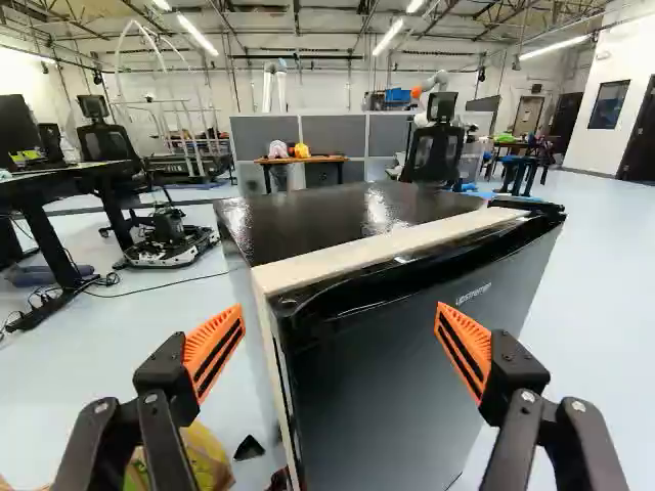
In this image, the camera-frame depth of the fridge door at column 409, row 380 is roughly twenty-eight centimetres.
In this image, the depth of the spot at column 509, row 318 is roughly thirty-nine centimetres.
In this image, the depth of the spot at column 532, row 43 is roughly five hundred ninety-one centimetres.
